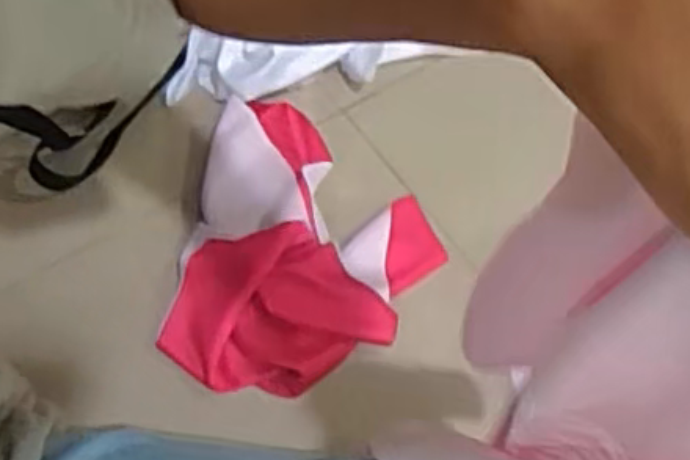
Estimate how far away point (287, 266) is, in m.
0.623
